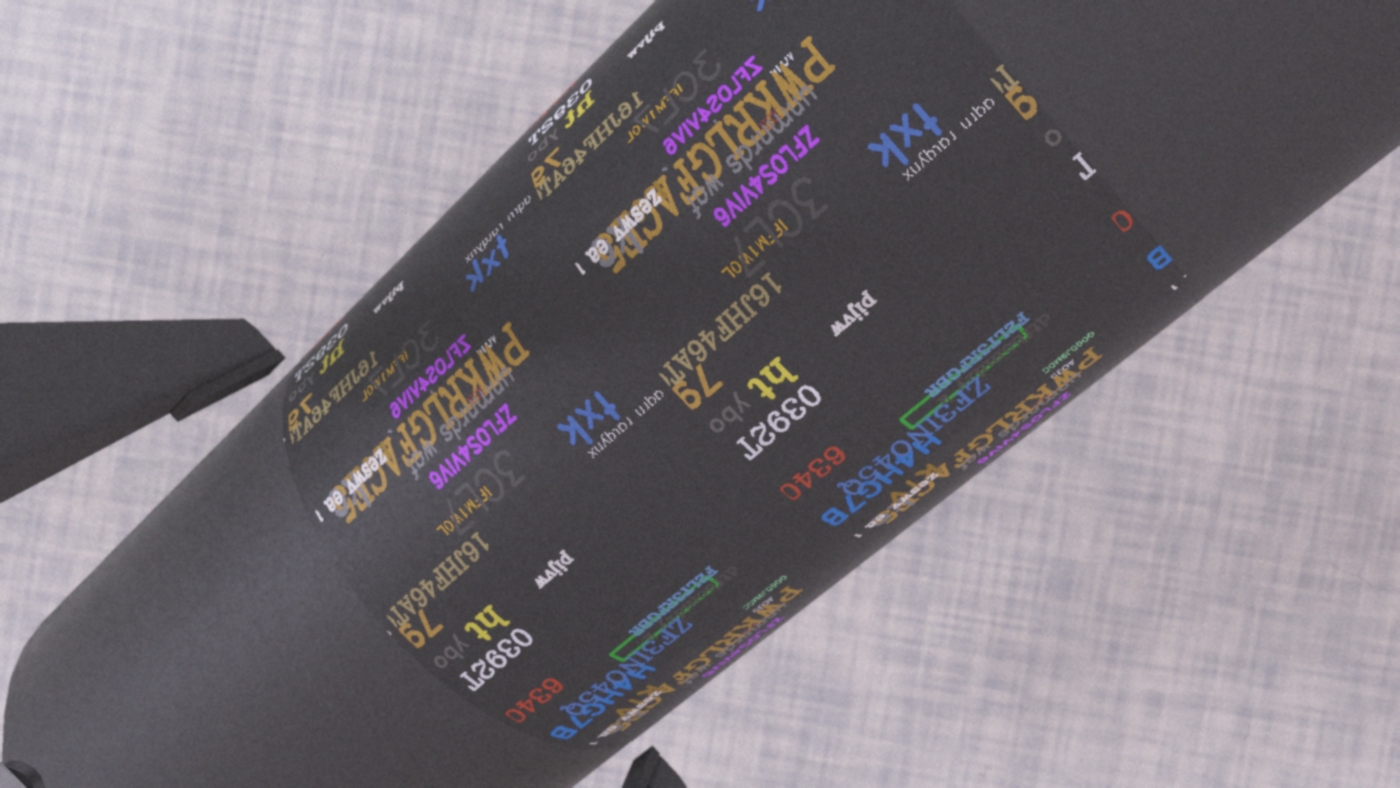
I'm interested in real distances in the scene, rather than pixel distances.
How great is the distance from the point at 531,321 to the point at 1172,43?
8.8 centimetres

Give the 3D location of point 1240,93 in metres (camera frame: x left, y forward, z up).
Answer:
(-0.064, 0.157, 0.035)

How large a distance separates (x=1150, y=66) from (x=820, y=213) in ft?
0.14

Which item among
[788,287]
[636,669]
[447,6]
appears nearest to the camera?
[788,287]

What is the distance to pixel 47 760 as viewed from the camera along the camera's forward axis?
0.713 feet

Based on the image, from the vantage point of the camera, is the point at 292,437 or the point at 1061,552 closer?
the point at 292,437

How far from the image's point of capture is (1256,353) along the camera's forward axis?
1.340 ft

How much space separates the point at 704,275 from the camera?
171 millimetres

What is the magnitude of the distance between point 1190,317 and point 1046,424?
0.06 m

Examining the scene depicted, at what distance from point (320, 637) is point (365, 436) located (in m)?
0.03

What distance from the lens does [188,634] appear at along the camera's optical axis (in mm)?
205

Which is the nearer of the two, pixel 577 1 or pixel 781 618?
pixel 781 618

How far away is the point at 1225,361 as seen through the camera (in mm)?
408

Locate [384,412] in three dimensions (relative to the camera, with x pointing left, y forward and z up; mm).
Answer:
(46, 192, -3)

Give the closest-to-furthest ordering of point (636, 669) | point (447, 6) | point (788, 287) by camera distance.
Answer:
point (788, 287) → point (636, 669) → point (447, 6)

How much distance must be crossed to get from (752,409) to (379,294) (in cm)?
6.8

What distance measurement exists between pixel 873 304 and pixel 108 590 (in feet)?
0.46

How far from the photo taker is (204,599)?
0.672 ft

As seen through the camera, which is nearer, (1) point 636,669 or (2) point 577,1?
(1) point 636,669

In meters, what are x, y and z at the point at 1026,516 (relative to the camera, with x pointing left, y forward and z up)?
(-0.101, 0.409, -0.038)

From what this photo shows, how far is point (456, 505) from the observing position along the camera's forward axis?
0.610 feet

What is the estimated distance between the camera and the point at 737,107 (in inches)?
6.67

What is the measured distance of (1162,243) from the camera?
0.552ft
